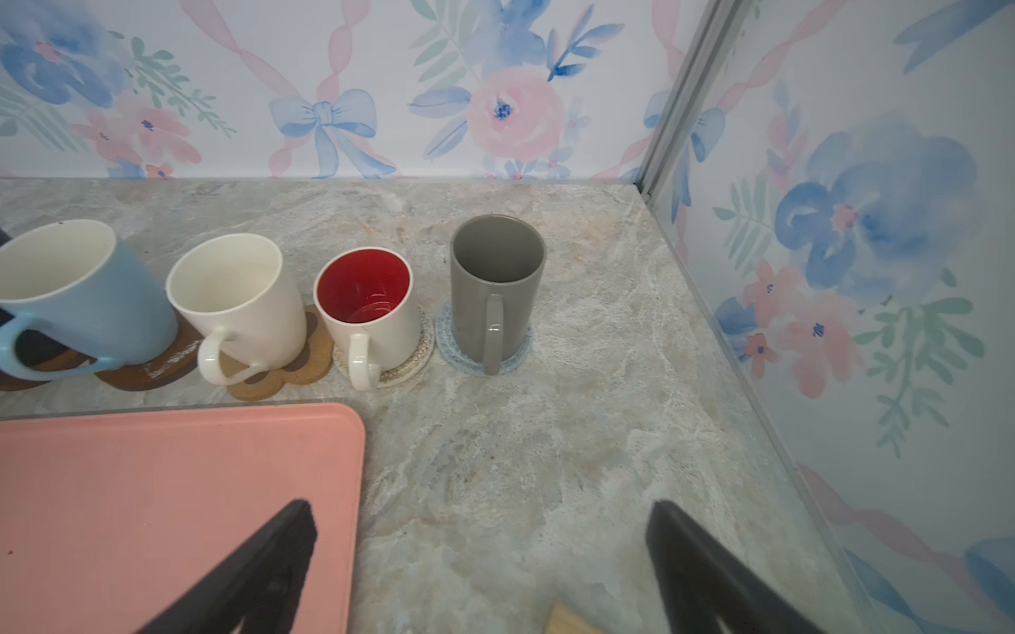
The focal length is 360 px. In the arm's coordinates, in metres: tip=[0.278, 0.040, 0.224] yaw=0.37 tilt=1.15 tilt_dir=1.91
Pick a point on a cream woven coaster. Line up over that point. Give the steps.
Cream woven coaster: pixel (414, 357)
Spot straight below the gripper: (469, 592)
Offset right in the image ~ -0.064 m
Offset up in the image ~ 0.186 m
Image right, in the arm's axes = (cos(yaw), sin(yaw)) = (cos(0.37), sin(0.37)) = (0.932, 0.362)
Image up, in the arm's axes = (-sin(yaw), cos(yaw)) = (-0.362, 0.932)
Move = offset right * image right + offset up * image up = -0.064 * (0.932, 0.362) + 0.186 * (-0.362, 0.932) = (-0.127, 0.150) m
Target = tip + move = (0.278, 0.040) + (-0.127, 0.150) = (0.151, 0.190) m
Length of the move = sqrt((-0.127)**2 + 0.150**2) = 0.197 m
Lined up to begin with (within 0.02 m)? 0.197 >= 0.02, so no
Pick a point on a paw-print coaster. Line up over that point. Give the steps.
Paw-print coaster: pixel (286, 378)
Spot straight below the gripper: (469, 592)
Offset right in the image ~ -0.186 m
Offset up in the image ~ 0.158 m
Image right, in the arm's axes = (cos(yaw), sin(yaw)) = (cos(0.37), sin(0.37)) = (0.932, 0.362)
Image up, in the arm's axes = (-sin(yaw), cos(yaw)) = (-0.362, 0.932)
Move = offset right * image right + offset up * image up = -0.186 * (0.932, 0.362) + 0.158 * (-0.362, 0.932) = (-0.231, 0.080) m
Target = tip + move = (0.278, 0.040) + (-0.231, 0.080) = (0.047, 0.120) m
Length of the move = sqrt((-0.231)**2 + 0.080**2) = 0.244 m
Lined up to begin with (within 0.02 m)? 0.244 >= 0.02, so no
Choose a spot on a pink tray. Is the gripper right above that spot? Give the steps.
Pink tray: pixel (164, 494)
Spot straight below the gripper: (469, 592)
Offset right in the image ~ -0.246 m
Offset up in the image ~ 0.057 m
Image right, in the arm's axes = (cos(yaw), sin(yaw)) = (cos(0.37), sin(0.37)) = (0.932, 0.362)
Image up, in the arm's axes = (-sin(yaw), cos(yaw)) = (-0.362, 0.932)
Move = offset right * image right + offset up * image up = -0.246 * (0.932, 0.362) + 0.057 * (-0.362, 0.932) = (-0.250, -0.036) m
Target = tip + move = (0.278, 0.040) + (-0.250, -0.036) = (0.028, 0.004) m
Length of the move = sqrt((-0.250)**2 + (-0.036)**2) = 0.253 m
Lined up (within 0.02 m)? 0.253 >= 0.02, so no
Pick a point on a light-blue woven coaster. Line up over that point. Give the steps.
Light-blue woven coaster: pixel (516, 357)
Spot straight below the gripper: (469, 592)
Offset right in the image ~ 0.043 m
Offset up in the image ~ 0.191 m
Image right, in the arm's axes = (cos(yaw), sin(yaw)) = (cos(0.37), sin(0.37)) = (0.932, 0.362)
Image up, in the arm's axes = (-sin(yaw), cos(yaw)) = (-0.362, 0.932)
Move = offset right * image right + offset up * image up = 0.043 * (0.932, 0.362) + 0.191 * (-0.362, 0.932) = (-0.029, 0.194) m
Target = tip + move = (0.278, 0.040) + (-0.029, 0.194) = (0.249, 0.234) m
Length of the move = sqrt((-0.029)**2 + 0.194**2) = 0.196 m
Lined up to begin with (within 0.02 m)? 0.196 >= 0.02, so no
